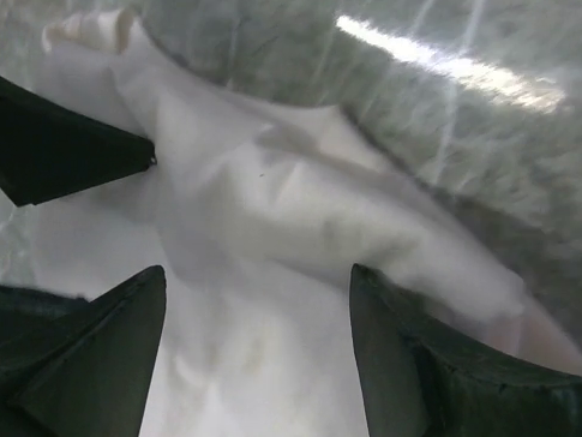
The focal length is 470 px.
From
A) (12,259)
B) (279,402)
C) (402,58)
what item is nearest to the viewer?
(402,58)

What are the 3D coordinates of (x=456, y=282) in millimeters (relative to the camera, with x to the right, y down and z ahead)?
(44, 17, 128)

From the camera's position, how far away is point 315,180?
0.151m

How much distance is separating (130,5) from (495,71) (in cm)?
18.2

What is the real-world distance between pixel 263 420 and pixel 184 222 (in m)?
0.086

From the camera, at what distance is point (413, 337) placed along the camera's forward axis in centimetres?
8.9

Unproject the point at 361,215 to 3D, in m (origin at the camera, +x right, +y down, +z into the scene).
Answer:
(0.021, -0.001, 0.141)

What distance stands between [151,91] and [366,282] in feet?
0.414

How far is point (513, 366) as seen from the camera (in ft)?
0.241

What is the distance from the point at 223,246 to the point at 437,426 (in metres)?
0.126

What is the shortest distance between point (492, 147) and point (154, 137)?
0.131 m

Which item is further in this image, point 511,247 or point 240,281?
point 240,281

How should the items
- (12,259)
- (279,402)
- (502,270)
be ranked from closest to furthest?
(502,270), (279,402), (12,259)

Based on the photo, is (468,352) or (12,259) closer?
(468,352)

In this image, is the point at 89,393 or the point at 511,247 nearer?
the point at 89,393

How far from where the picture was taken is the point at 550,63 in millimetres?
132

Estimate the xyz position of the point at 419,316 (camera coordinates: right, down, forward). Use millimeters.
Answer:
(27, 21, 102)

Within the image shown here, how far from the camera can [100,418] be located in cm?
9.3

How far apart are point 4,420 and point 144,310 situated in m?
0.063

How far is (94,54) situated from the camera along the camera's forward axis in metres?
0.224

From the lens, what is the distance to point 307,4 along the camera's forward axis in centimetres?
17.4

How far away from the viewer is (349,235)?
144mm

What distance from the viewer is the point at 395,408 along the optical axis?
0.094m
